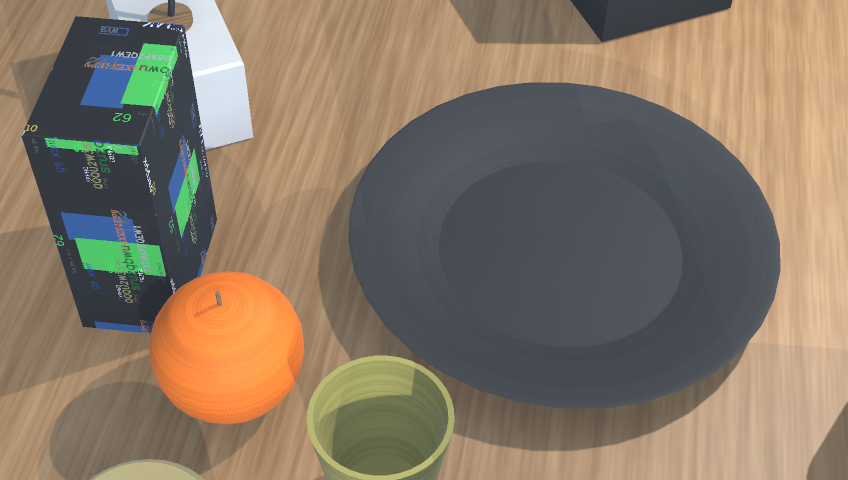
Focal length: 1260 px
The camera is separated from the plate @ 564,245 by 78.9cm.
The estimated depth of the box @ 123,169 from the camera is 63.7cm.
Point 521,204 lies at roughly 81.1cm from the camera.
